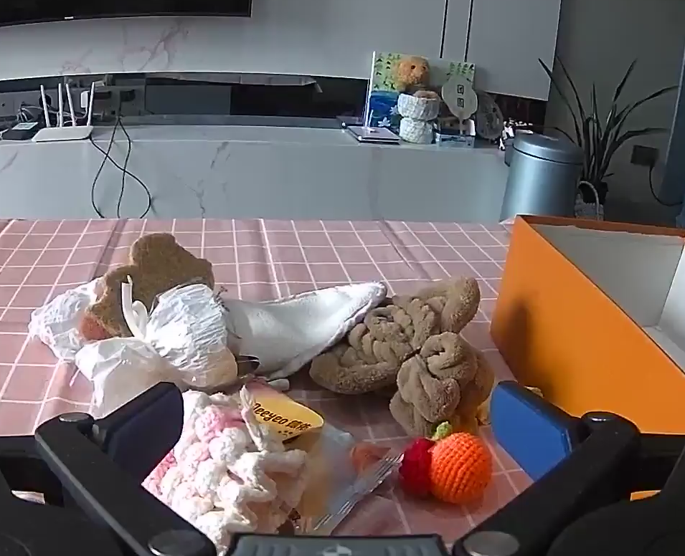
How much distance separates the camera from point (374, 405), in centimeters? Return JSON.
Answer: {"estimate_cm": 36.7}
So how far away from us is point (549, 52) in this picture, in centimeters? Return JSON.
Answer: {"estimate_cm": 181.2}
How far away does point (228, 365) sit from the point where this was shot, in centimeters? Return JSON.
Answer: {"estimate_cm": 31.9}
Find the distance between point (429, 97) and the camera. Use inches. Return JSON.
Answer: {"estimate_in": 65.3}
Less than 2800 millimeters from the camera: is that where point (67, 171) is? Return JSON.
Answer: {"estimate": true}
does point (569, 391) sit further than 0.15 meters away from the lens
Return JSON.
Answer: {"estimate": true}
